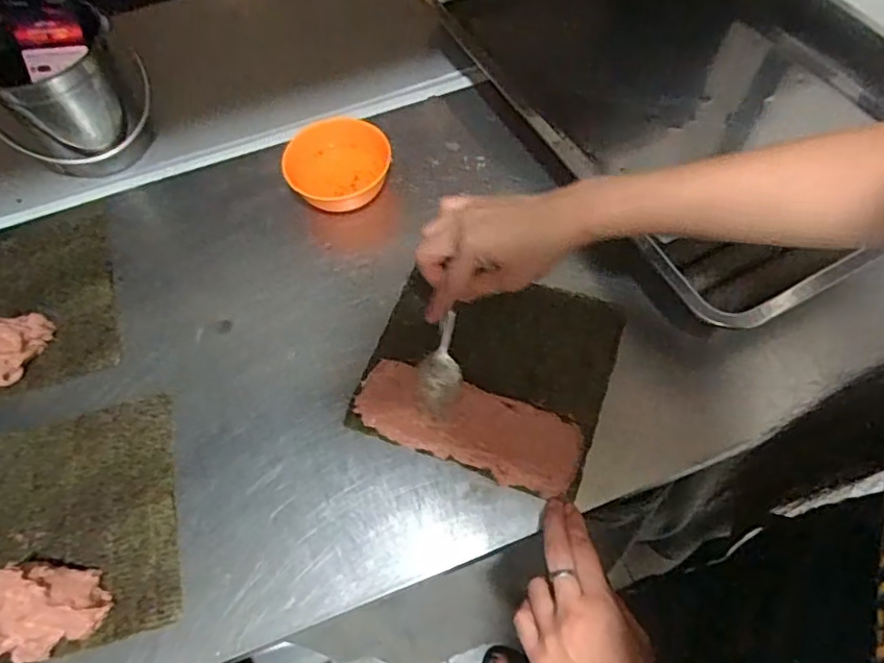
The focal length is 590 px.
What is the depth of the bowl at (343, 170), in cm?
60.1
